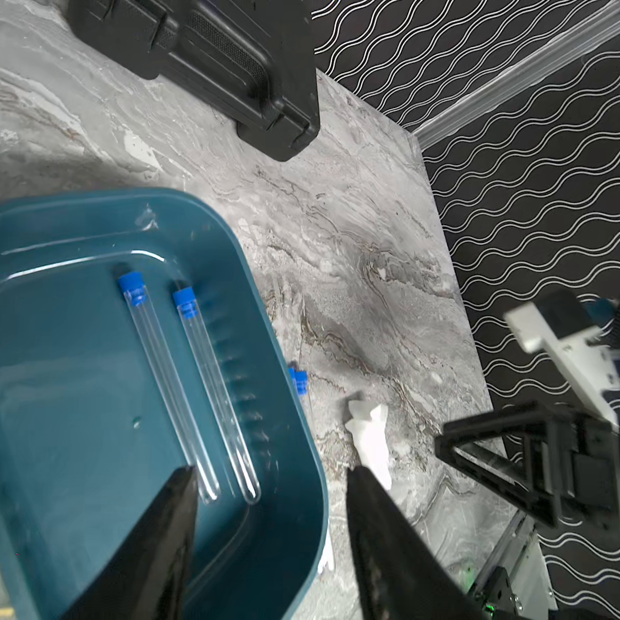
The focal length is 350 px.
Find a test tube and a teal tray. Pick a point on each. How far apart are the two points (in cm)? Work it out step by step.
Test tube: at (133, 285), depth ~ 23.9 cm
Teal tray: at (61, 427), depth ~ 19.8 cm
Difference in the image plane ~ 8.1 cm
Depth difference = 23.9 - 19.8 = 4.1 cm
Total distance = sqrt(difference in the image plane**2 + depth difference**2) = sqrt(8.1**2 + 4.1**2) = 9.1 cm
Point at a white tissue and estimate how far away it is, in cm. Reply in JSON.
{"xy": [367, 424], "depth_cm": 35.8}
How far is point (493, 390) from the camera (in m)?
0.70
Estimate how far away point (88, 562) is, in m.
0.19
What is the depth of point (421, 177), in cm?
71.4
